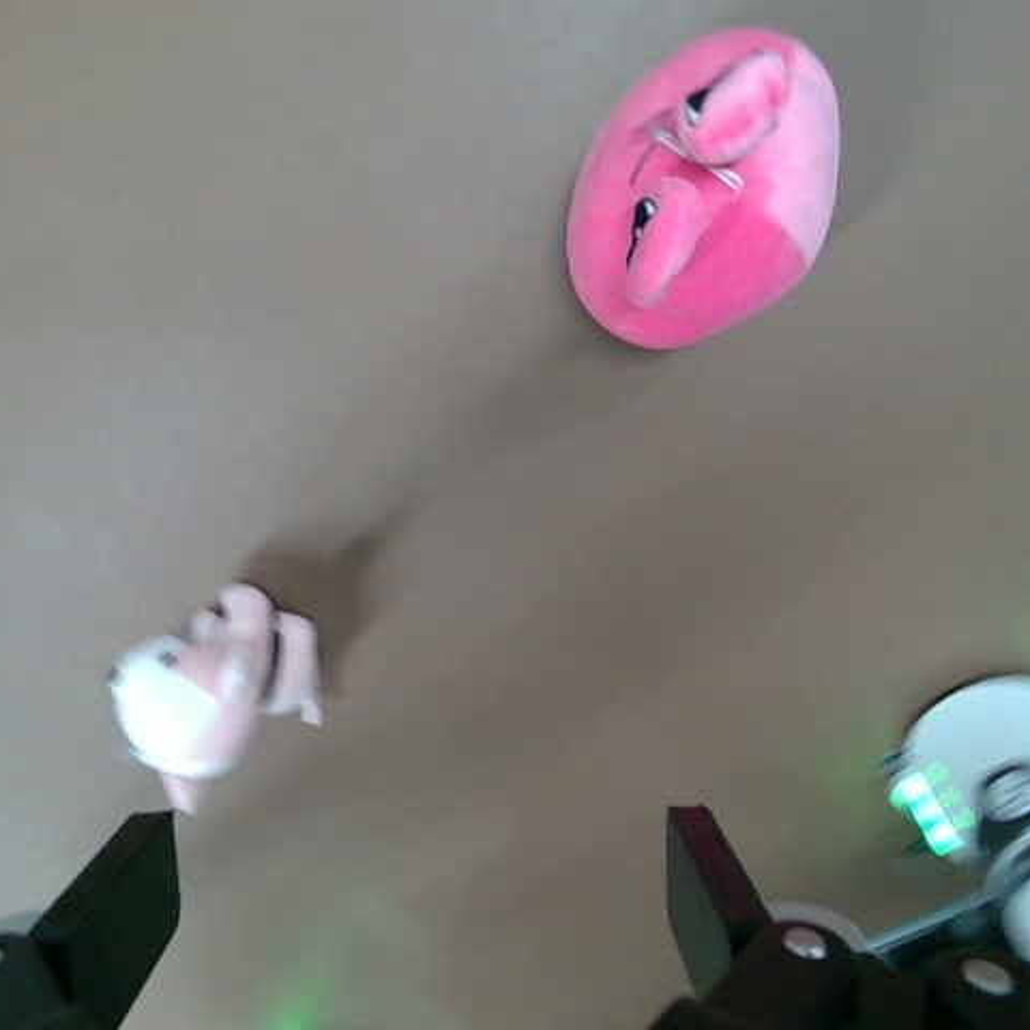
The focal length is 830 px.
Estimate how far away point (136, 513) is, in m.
0.742
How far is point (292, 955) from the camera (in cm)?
99.0
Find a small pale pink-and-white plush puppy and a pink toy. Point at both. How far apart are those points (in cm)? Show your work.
Small pale pink-and-white plush puppy: pixel (194, 696), depth ≈ 63.4 cm
Pink toy: pixel (702, 198), depth ≈ 42.6 cm
Offset in the image plane ≈ 44.9 cm
Depth offset = 63.4 - 42.6 = 20.8 cm
Total distance = √(offset in the image plane² + depth offset²) = √(44.9² + 20.8²) = 49.5 cm
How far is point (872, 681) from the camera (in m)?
0.728
